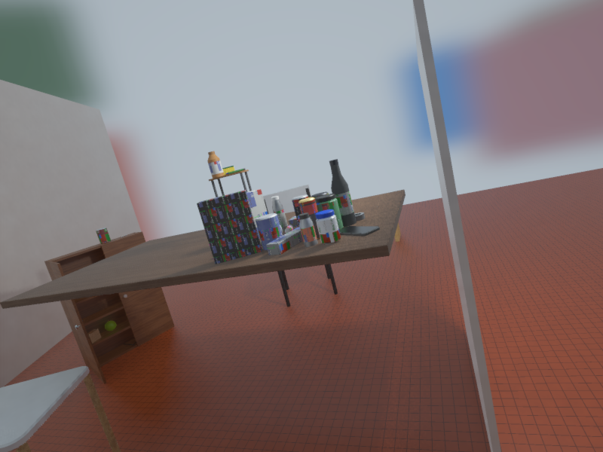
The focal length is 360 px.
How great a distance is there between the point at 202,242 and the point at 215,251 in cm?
53.1

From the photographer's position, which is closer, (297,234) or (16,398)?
(297,234)

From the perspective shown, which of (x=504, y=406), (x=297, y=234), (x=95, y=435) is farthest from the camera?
(x=95, y=435)

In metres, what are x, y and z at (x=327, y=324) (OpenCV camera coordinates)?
(0.169, 0.640, 2.335)

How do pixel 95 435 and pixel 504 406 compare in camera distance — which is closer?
pixel 504 406

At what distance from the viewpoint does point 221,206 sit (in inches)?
45.30

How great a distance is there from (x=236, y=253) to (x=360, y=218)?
45.3 centimetres

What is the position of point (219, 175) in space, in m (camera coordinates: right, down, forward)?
(-0.372, -0.228, 1.633)

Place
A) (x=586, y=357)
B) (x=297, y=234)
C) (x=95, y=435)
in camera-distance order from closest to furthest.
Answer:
(x=297, y=234) < (x=586, y=357) < (x=95, y=435)

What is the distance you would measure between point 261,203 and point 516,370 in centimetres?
127.6

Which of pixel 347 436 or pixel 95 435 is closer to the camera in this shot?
pixel 347 436

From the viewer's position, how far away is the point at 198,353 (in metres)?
2.386

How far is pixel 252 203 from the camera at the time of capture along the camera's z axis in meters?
1.403

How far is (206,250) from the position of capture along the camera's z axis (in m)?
1.462

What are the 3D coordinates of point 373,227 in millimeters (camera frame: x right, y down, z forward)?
(219, 6, 1089)

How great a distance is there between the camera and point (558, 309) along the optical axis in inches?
73.15

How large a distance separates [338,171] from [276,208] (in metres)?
0.331

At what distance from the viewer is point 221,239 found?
1167mm

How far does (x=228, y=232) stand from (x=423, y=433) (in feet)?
3.349

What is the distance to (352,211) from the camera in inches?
48.87

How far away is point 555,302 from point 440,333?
642 mm

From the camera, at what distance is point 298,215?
4.562 feet

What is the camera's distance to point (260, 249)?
3.894ft
